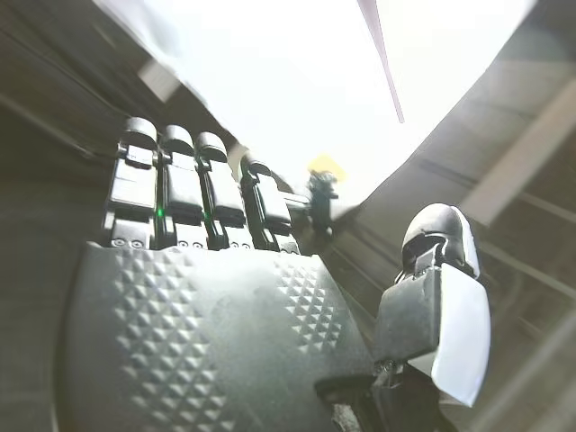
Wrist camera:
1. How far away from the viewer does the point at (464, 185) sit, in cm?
198.9
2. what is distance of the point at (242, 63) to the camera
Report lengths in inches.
17.9
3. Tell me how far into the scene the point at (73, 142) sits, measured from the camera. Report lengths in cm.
48.3
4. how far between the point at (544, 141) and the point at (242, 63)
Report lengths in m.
2.280
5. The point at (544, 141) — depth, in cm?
191.9
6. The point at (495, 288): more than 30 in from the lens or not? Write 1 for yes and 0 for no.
1
